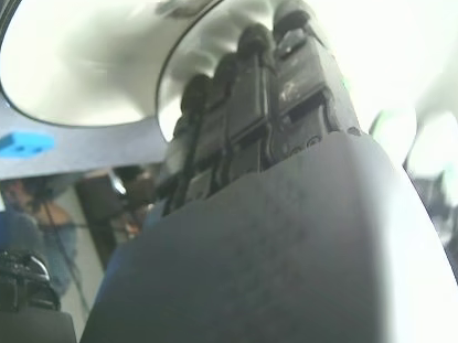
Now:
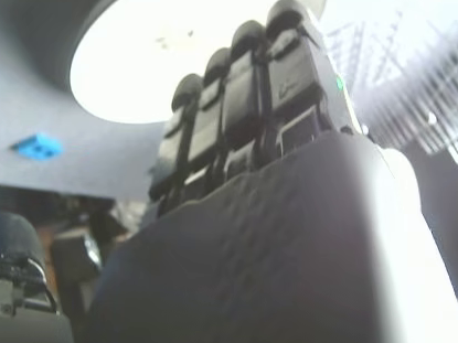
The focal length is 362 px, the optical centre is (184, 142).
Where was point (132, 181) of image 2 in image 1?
[151, 148]
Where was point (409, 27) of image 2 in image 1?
out of view
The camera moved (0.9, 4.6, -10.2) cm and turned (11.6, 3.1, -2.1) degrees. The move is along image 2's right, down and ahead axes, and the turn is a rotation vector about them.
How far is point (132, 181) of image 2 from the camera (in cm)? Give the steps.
Same point in image 1: (151, 148)
Lens distortion: small
With the camera's turn undone = (151, 148) rotated by (-11.6, -3.1, 2.1) degrees = (128, 221)
Shift in y = 221 - 181 = 40 px
Pixels from centre = 221 - 142 = 79 px
Depth = (focal length * move down - pixels from centre * move ahead) / shift = (362 * 4.6 - 79 * (-10.2)) / 40 = (1665.2 - (-805.8)) / 40 = 2471 / 40 = 61.8 cm
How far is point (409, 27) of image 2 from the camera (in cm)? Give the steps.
Same point in image 1: out of view, so can't triangulate
Depth: about 41.6 cm
